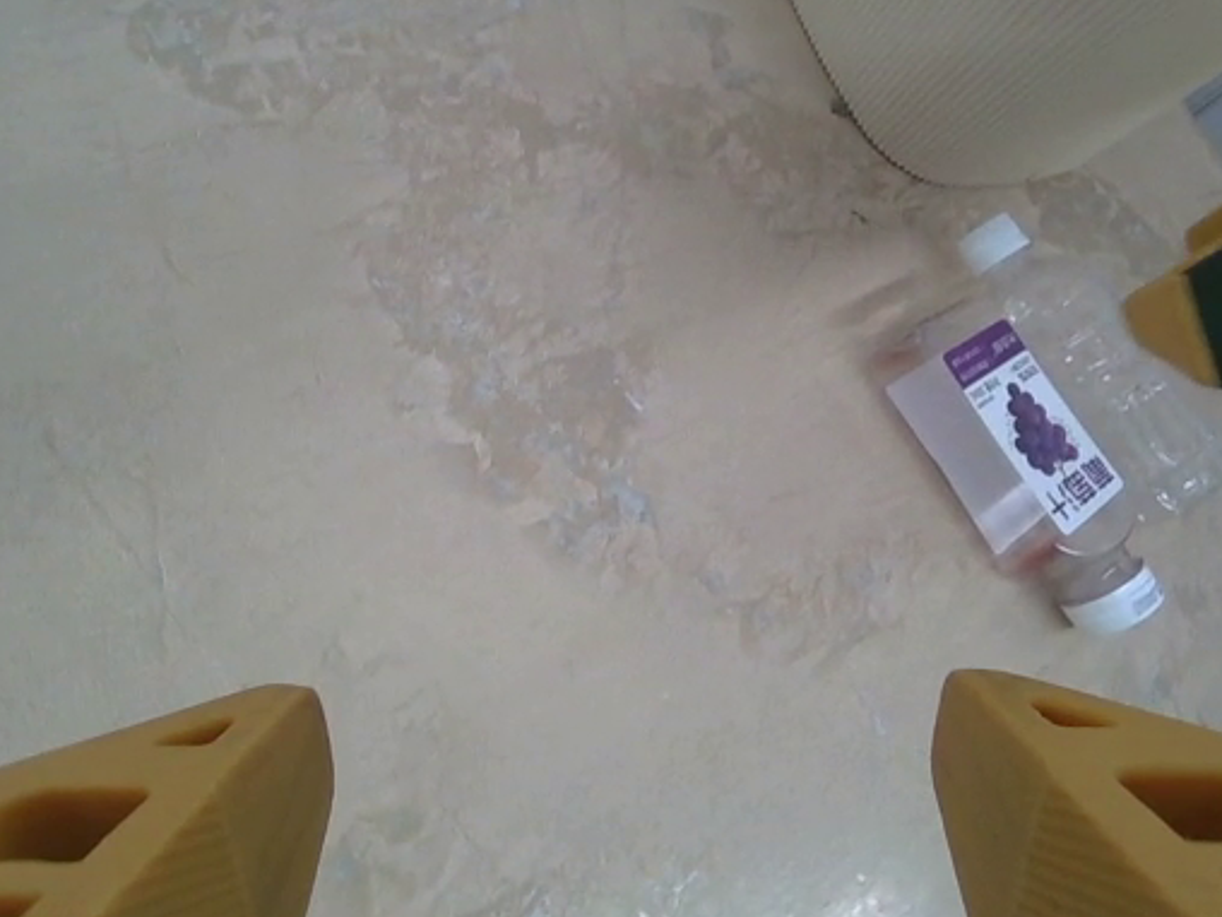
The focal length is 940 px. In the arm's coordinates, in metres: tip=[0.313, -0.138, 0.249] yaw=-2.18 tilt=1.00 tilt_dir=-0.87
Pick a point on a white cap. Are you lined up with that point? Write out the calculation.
White cap: at (997, 241)
Going straight down, the gripper lands at: (333, 823)
Gap right in the picture ≈ 0.273 m
Gap up in the picture ≈ 0.264 m
Picture right, in the arm's axes = (cos(yaw), sin(yaw)) = (cos(-2.18), sin(-2.18)) = (-0.572, -0.820)
Picture up, in the arm's axes = (-sin(yaw), cos(yaw)) = (0.820, -0.572)
Move = gap right × picture right + gap up × picture up = 0.273 × (-0.572, -0.820) + 0.264 × (0.820, -0.572) = (0.060, -0.375) m
Target = tip + move = (0.313, -0.138) + (0.060, -0.375) = (0.373, -0.513) m
Distance to move = √(0.060² + (-0.375)²) = 0.380 m
Lined up (within 0.02 m)? 0.380 ≥ 0.02, so no
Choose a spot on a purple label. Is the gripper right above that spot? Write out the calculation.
Purple label: at (975, 357)
Going straight down, the gripper lands at: (333, 823)
Gap right in the picture ≈ 0.246 m
Gap up in the picture ≈ 0.193 m
Picture right, in the arm's axes = (cos(yaw), sin(yaw)) = (cos(-2.18), sin(-2.18)) = (-0.572, -0.820)
Picture up, in the arm's axes = (-sin(yaw), cos(yaw)) = (0.820, -0.572)
Move = gap right × picture right + gap up × picture up = 0.246 × (-0.572, -0.820) + 0.193 × (0.820, -0.572) = (0.018, -0.312) m
Target = tip + move = (0.313, -0.138) + (0.018, -0.312) = (0.331, -0.450) m
Distance to move = √(0.018² + (-0.312)²) = 0.313 m
Lined up (within 0.02 m)? 0.313 ≥ 0.02, so no
